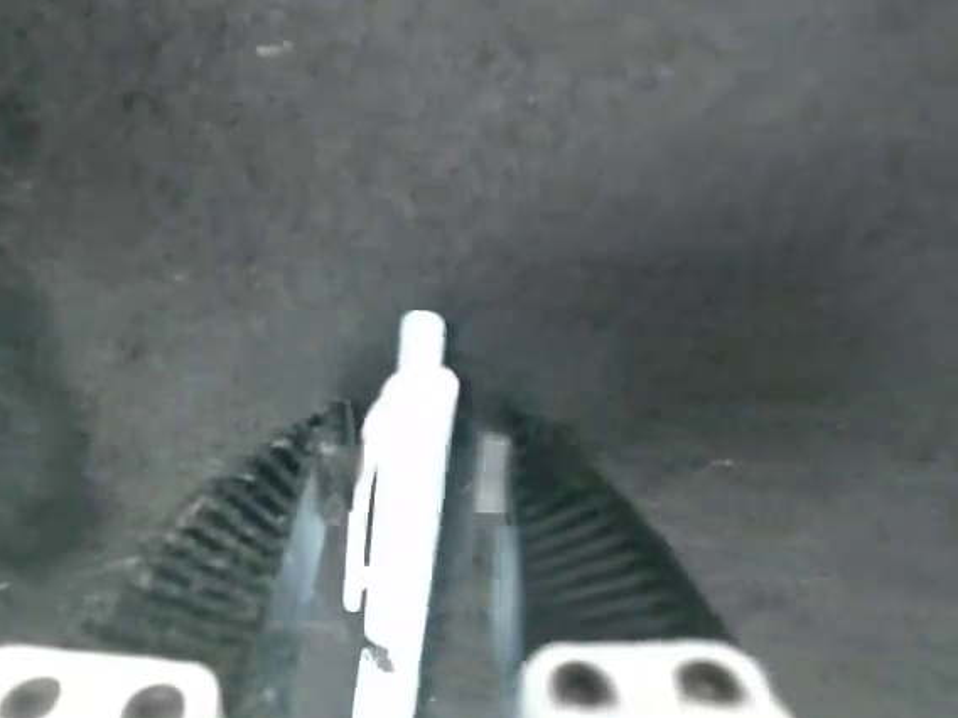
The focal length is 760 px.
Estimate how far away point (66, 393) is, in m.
0.123
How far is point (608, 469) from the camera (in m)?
0.123
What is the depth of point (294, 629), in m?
0.102
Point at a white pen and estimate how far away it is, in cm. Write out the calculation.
Position in the image: (397, 508)
Edge pixels: (347, 520), (439, 532)
Apparent size = sqrt((439 - 347)**2 + (532 - 520)**2) = 93 px
Real size ~ 1.6 cm
Distance = focal length * real size / apparent size = 760 * 1.6 / 93 = 13.1 cm
